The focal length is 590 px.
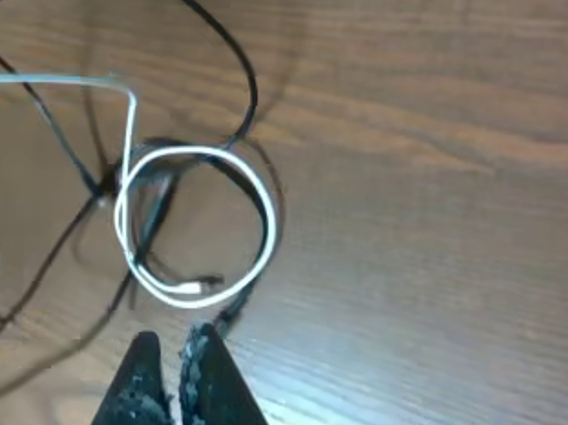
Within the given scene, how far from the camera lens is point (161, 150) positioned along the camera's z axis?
40.8 centimetres

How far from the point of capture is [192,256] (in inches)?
15.65

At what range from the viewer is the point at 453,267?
0.349 metres

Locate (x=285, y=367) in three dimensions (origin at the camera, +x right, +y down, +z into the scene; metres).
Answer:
(-0.001, 0.093, 0.372)

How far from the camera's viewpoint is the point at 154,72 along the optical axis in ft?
1.377

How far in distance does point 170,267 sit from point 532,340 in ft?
0.697

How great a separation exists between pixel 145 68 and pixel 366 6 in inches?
6.33

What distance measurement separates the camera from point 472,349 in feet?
1.124

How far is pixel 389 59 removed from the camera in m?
0.368

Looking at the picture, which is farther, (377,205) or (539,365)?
(377,205)

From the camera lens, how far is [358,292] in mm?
363

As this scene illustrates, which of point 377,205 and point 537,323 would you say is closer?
point 537,323

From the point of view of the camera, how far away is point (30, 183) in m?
0.449

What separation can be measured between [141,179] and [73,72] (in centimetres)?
11.3

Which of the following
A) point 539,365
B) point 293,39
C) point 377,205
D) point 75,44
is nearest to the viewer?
point 539,365

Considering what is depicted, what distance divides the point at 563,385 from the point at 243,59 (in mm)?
256

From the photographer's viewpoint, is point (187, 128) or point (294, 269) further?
point (187, 128)

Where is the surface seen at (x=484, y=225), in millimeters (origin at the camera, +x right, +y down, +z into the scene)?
(104, 6, 346)

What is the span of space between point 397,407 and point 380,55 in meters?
0.202

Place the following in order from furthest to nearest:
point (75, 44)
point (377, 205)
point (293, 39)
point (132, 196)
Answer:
point (75, 44) > point (132, 196) > point (293, 39) > point (377, 205)

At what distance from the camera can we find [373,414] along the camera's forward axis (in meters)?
0.355

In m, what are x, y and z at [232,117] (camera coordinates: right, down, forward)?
(-0.035, -0.064, 0.397)

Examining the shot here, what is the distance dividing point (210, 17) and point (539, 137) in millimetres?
217
